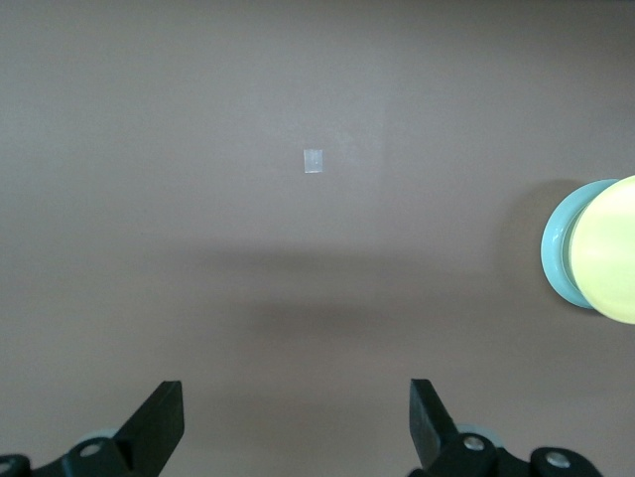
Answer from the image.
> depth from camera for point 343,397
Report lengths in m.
0.553m.
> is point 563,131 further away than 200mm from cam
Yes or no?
Yes.
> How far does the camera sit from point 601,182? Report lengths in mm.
506mm.
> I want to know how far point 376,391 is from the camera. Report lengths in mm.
552mm.
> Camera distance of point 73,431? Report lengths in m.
0.561m.
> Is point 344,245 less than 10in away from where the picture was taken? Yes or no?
No.
